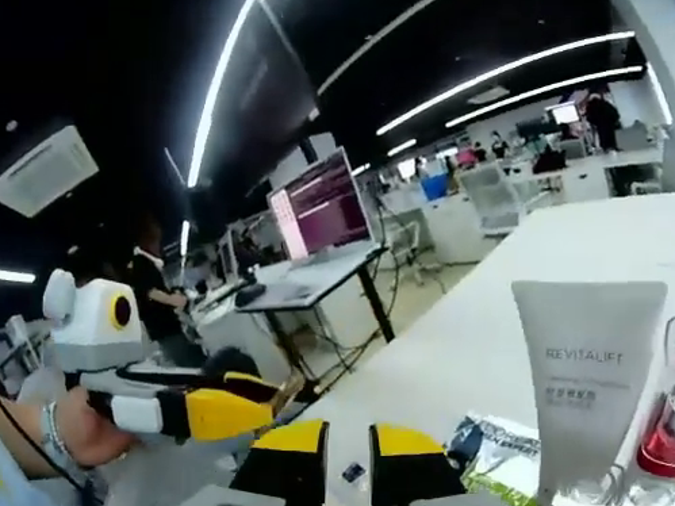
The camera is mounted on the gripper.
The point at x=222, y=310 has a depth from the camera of 162.7 cm.
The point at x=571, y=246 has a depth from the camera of 49.1 cm.
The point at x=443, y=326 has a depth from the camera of 44.9 cm.
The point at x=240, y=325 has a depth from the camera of 160.7 cm.
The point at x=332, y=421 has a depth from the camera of 33.0 cm.
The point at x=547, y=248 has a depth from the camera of 55.4 cm.
